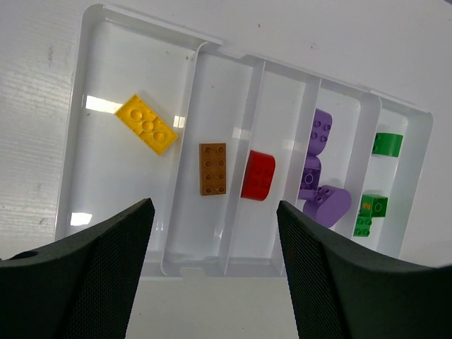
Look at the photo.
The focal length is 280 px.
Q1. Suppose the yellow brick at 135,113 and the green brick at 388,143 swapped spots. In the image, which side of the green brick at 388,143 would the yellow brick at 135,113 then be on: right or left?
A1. right

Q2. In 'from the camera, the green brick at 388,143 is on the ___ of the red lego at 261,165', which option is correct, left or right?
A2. right

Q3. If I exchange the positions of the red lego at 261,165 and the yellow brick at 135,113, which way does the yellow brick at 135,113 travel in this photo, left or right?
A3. right

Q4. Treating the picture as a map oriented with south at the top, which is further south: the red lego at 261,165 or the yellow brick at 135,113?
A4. the yellow brick

